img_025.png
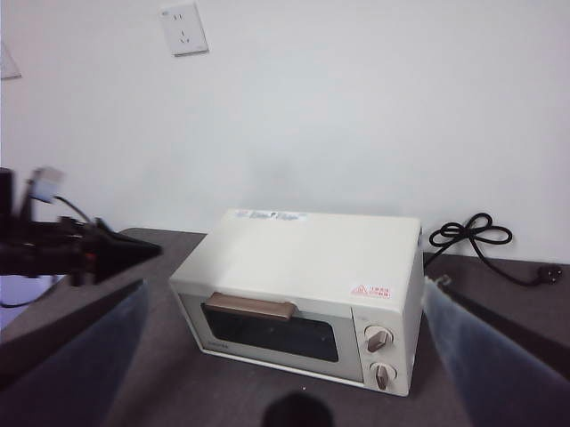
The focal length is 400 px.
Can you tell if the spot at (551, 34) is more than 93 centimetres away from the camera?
No
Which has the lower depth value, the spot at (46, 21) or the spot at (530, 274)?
The spot at (530, 274) is nearer the lens.
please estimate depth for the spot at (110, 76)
The camera is 91.8 centimetres from the spot at (110, 76).
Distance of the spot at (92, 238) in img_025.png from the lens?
It's about 47.7 centimetres away.
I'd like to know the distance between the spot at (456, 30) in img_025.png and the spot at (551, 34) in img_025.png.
Approximately 13.3 centimetres.
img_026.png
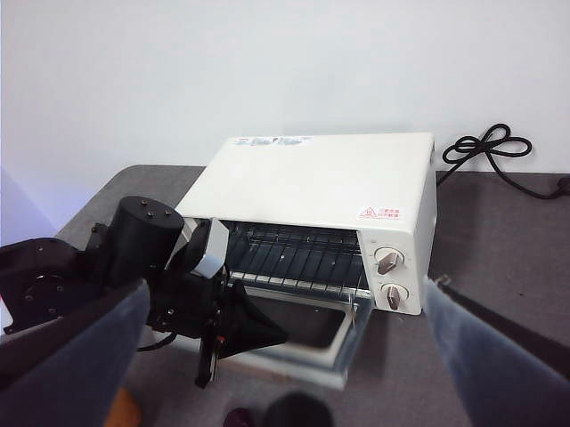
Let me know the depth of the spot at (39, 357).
Its depth is about 8.0 centimetres.
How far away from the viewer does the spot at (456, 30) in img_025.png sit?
I'd say 62.8 centimetres.
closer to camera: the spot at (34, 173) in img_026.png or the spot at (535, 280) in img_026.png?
The spot at (535, 280) in img_026.png is the nearer one.
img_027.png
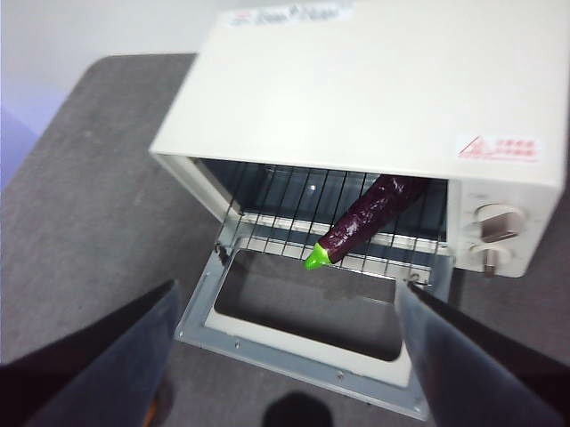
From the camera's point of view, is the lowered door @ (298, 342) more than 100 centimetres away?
No
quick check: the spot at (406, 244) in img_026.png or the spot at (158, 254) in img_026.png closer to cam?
The spot at (158, 254) in img_026.png is closer to the camera.
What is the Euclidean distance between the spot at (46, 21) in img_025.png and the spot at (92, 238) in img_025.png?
Around 70.3 centimetres, point to point.
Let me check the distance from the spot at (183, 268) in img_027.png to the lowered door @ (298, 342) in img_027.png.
I'd say 22.2 centimetres.
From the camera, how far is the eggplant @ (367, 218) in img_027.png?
The depth is 39.6 centimetres.
